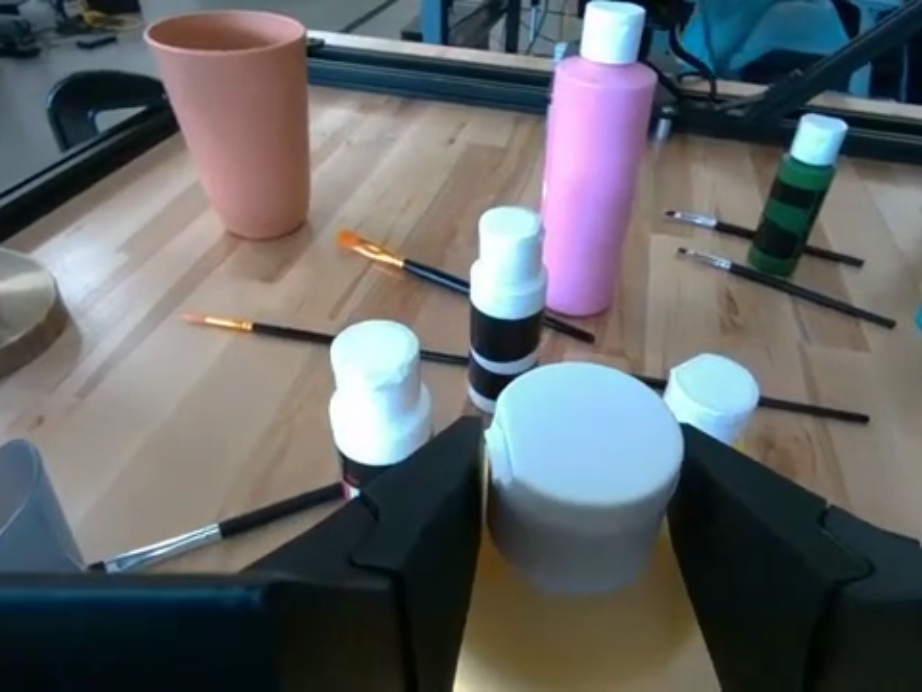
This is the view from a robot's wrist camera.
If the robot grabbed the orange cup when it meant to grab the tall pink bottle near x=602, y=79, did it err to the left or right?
Left
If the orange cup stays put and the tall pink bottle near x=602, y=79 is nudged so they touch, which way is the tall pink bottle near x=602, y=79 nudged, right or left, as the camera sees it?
Left
